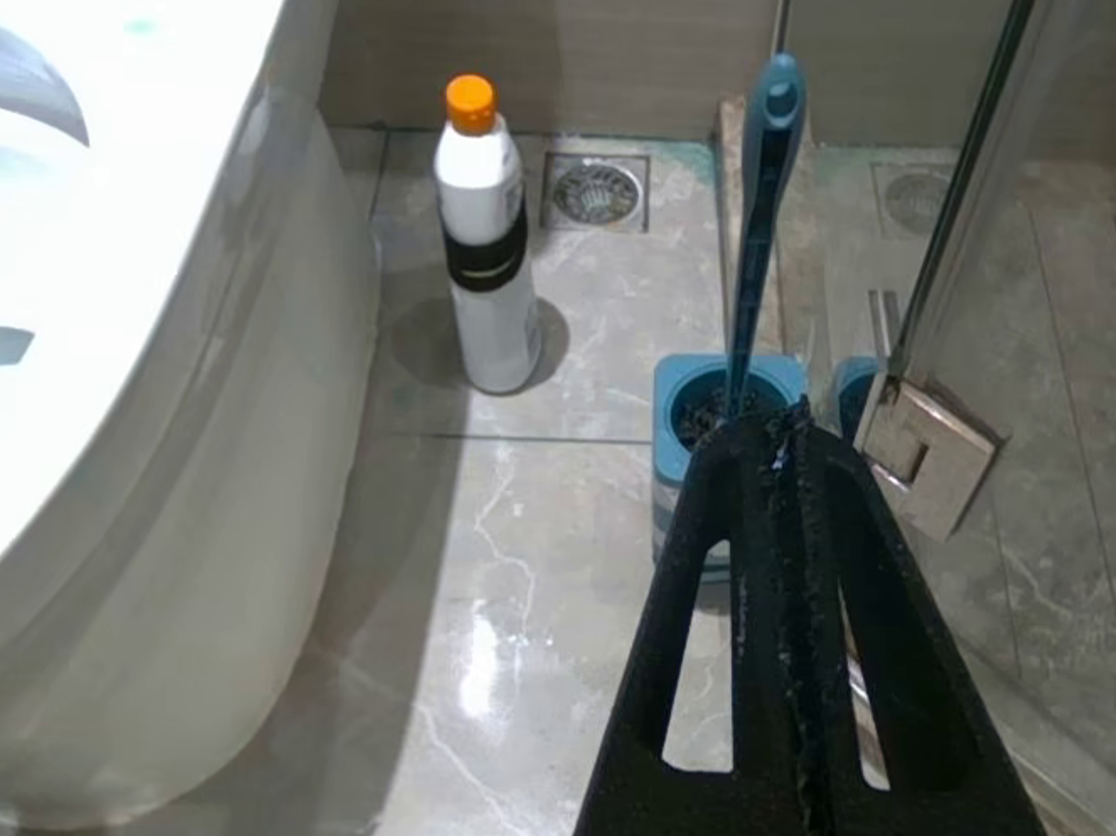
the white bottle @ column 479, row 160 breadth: 5.5 cm.
